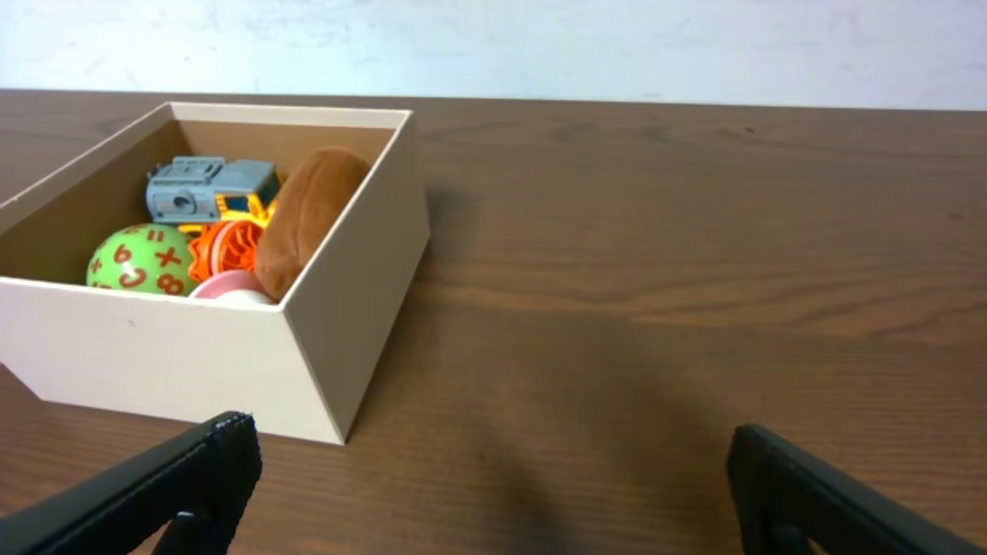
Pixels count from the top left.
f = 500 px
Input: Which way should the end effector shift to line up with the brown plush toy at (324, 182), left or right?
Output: left
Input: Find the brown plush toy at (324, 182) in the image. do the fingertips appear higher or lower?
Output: lower
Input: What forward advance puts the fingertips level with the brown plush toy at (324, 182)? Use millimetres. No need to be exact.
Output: ~218 mm
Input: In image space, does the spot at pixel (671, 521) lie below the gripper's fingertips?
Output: yes
